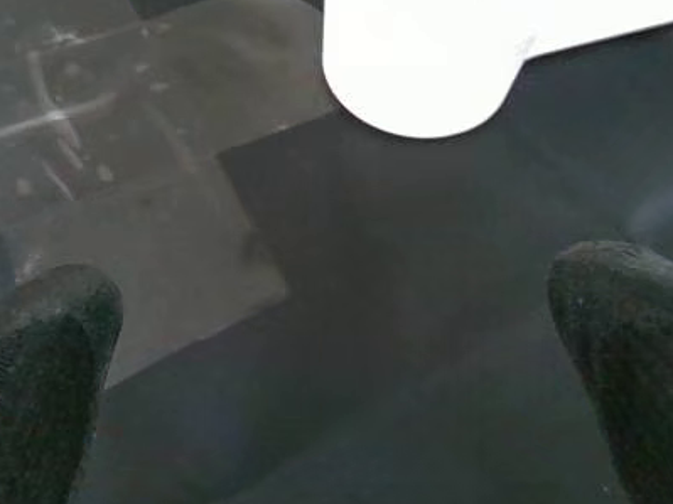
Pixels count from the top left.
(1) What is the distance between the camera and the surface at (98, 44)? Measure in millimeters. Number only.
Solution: 225
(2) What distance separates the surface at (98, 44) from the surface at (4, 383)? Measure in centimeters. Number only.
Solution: 18.5
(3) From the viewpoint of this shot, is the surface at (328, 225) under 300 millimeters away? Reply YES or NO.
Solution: YES
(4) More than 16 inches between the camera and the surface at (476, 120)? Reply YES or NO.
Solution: NO
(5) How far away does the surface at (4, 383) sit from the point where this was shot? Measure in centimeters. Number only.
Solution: 6.8
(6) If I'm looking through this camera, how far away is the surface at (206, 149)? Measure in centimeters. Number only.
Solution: 21.1
